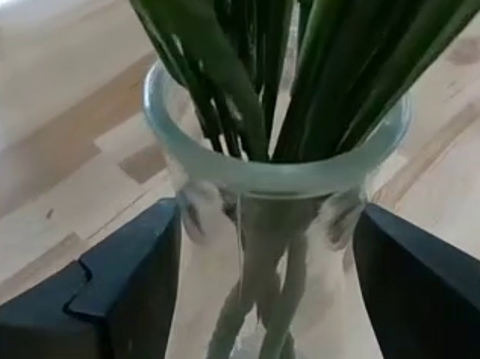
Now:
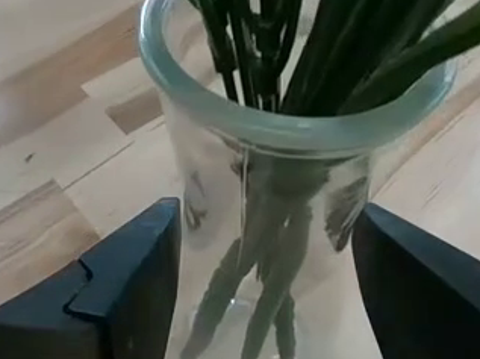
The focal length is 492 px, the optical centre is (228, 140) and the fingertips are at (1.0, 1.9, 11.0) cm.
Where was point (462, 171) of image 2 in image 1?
[462, 195]
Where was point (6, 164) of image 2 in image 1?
[28, 221]
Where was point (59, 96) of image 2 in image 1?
[74, 151]
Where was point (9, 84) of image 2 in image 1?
[26, 143]
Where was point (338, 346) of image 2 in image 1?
out of view
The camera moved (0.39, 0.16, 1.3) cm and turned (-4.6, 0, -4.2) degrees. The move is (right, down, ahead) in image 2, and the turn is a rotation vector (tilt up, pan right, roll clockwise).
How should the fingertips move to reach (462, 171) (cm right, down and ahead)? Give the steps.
Same point in image 1: (462, 195)
Lens distortion: small
Without the rotation = (462, 195) rotated by (4.6, 0, 4.2) degrees = (457, 172)
Disparity in x = 457 - 462 = -5 px, too small to triangulate
Estimated depth ≈ 23.0 cm
Right of the camera = (x - centre x) × depth / focal length = (462 - 228) × 23.0 / 492 = 10.9 cm
Down from the camera = (y - centre y) × depth / focal length = (171 - 140) × 23.0 / 492 = 1.4 cm
Offset = (right, down, depth) - fingertips = (10.9, 1.4, 23.0) - (1.0, 1.9, 11.0) = (9.9, -0.5, 12.0) cm
Between the fingers? no
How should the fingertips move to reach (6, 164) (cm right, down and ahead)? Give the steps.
Same point in image 1: (28, 221)
Lens distortion: small
Without the rotation = (28, 221) rotated by (4.6, 0, 4.2) degrees = (26, 166)
Disparity in x = 26 - 6 = 20 px
Pixels from centre = 26 - 228 = -202 px
Depth = (focal length × move right - pixels from centre × move ahead) / disparity = (492 × 0.39 - (-202) × 1.3) / 20 = (191.88 - (-262.6)) / 20 = 454.48 / 20 = 22.7 cm
Right of the camera = (x - centre x) × depth / focal length = (6 - 228) × 22.7 / 492 = -10.2 cm
Down from the camera = (y - centre y) × depth / focal length = (164 - 140) × 22.7 / 492 = 1.1 cm
Offset = (right, down, depth) - fingertips = (-10.2, 1.1, 22.7) - (1.0, 1.9, 11.0) = (-11.2, -0.8, 11.7) cm
Between the fingers? no
